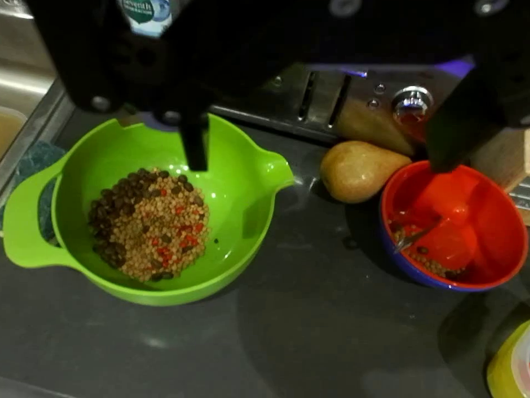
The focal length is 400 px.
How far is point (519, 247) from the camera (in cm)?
36.6
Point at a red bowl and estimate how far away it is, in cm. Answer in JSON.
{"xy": [498, 227], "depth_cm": 38.9}
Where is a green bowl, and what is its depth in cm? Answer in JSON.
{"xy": [239, 187], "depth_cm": 38.9}
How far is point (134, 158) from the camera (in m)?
0.395
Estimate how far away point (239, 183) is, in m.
0.388
